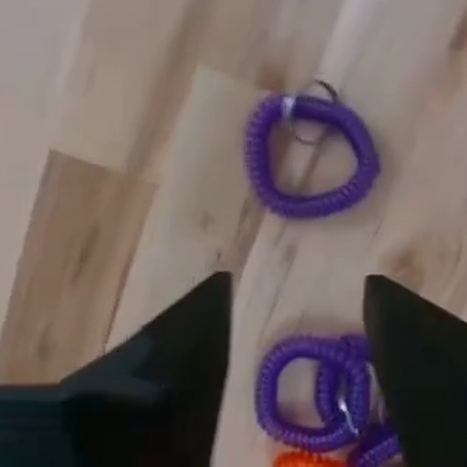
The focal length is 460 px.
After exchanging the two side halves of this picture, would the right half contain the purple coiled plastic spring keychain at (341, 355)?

no

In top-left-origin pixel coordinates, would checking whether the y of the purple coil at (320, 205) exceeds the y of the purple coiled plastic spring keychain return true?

no

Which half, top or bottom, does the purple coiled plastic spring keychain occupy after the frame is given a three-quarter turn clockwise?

top

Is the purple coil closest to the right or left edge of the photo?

right

